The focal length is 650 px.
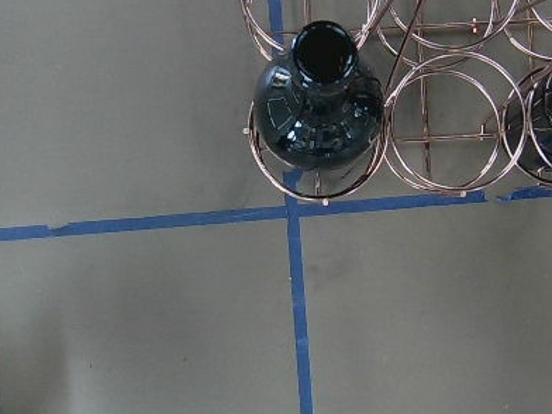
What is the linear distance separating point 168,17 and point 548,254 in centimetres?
35.2

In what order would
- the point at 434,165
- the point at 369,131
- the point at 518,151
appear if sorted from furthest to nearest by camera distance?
the point at 434,165 → the point at 518,151 → the point at 369,131

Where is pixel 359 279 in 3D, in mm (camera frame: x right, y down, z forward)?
(66, 57, 510)

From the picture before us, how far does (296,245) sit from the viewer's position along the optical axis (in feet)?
1.683

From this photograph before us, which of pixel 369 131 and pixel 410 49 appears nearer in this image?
pixel 369 131

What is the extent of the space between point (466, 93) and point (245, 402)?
0.984ft

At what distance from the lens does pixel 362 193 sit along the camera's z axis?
0.509m

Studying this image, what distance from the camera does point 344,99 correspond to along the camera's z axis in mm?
316

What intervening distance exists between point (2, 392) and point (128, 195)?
0.601 ft

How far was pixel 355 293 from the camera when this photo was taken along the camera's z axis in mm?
510

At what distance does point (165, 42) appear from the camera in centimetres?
51.8

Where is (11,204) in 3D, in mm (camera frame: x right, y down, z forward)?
(-203, -1, 526)

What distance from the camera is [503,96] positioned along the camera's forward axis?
50.1 centimetres

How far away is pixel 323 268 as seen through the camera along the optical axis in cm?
51.2

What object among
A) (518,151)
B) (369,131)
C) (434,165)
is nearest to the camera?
(369,131)

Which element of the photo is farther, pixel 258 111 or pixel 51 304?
pixel 51 304

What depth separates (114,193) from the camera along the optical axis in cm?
52.1

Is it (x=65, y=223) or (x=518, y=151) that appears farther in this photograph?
(x=65, y=223)

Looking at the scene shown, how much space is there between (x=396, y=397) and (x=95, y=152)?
1.000 ft

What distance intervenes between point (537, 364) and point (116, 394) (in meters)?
0.335

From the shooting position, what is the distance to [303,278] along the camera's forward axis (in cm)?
51.3

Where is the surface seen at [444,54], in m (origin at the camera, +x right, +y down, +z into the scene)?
(0.120, -0.109, 0.457)

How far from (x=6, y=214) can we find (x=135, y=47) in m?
0.164
